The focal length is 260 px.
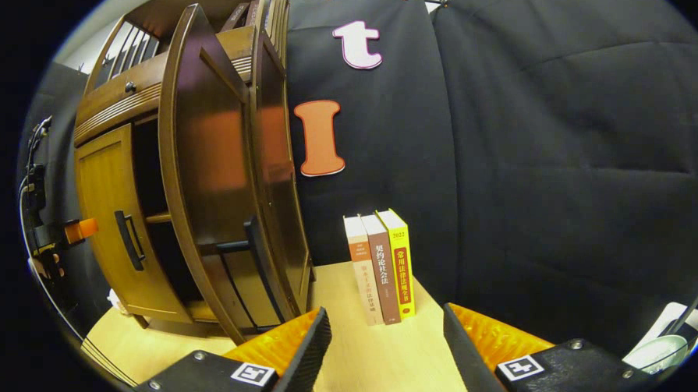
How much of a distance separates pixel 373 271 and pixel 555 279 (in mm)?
484

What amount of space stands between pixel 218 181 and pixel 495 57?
0.74 metres

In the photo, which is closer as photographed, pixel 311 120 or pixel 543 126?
pixel 543 126

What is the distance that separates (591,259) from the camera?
0.33 meters

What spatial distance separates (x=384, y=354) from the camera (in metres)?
0.27

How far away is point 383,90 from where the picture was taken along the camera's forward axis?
0.68 metres

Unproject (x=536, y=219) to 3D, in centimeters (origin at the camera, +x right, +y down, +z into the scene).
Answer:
(44.8, 6.7, 47.7)

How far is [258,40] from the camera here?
0.748 ft

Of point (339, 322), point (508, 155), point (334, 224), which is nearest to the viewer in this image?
point (339, 322)

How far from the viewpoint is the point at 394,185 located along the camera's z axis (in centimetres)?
70.7

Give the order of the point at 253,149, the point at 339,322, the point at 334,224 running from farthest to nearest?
1. the point at 334,224
2. the point at 339,322
3. the point at 253,149

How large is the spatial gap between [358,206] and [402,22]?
0.72 metres

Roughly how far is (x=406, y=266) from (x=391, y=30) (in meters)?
0.81

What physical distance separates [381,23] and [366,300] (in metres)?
0.89

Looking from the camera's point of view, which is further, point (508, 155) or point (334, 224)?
point (334, 224)

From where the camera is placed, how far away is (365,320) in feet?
1.17

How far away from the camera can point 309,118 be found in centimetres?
66.3

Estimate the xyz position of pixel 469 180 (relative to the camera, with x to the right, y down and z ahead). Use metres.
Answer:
(0.359, -0.053, 0.688)

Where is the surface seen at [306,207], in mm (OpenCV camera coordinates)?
(-122, 37, 699)

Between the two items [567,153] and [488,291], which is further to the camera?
[488,291]

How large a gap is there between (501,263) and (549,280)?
165 millimetres

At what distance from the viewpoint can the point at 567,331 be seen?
0.35 metres

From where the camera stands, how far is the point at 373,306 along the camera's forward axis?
1.083 ft
